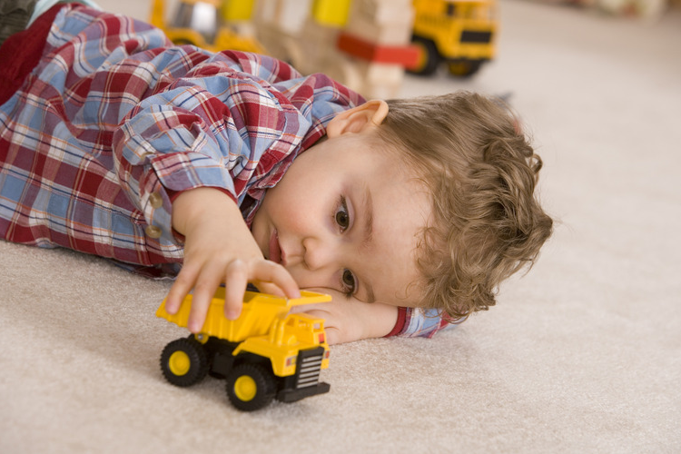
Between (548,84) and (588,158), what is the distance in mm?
767

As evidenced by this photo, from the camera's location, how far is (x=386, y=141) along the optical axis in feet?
2.73

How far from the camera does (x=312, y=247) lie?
0.76m

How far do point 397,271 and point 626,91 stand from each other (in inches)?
91.6

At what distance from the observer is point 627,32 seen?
4.03 metres

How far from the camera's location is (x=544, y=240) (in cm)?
87

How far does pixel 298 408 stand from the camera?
2.07 feet

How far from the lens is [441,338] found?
90cm

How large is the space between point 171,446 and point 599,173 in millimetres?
1476

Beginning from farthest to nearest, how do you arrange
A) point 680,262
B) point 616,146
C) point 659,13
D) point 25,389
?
point 659,13
point 616,146
point 680,262
point 25,389

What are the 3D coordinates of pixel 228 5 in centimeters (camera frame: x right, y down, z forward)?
(-30, -59, 206)

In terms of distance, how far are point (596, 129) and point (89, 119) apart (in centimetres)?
167

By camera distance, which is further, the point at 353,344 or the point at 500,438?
the point at 353,344

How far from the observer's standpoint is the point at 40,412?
0.54 metres

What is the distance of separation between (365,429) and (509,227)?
0.99 feet

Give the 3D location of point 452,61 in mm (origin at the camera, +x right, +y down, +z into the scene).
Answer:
(351, -519, 2410)

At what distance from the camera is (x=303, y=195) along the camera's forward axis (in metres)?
0.79

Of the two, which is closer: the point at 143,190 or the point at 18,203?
the point at 143,190

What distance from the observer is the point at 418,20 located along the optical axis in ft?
8.00

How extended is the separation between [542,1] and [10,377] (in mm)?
4369

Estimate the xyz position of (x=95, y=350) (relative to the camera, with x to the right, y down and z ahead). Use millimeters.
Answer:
(-204, 103, 642)

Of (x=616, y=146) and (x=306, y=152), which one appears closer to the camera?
(x=306, y=152)

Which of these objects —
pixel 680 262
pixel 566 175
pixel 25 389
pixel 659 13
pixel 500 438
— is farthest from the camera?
pixel 659 13
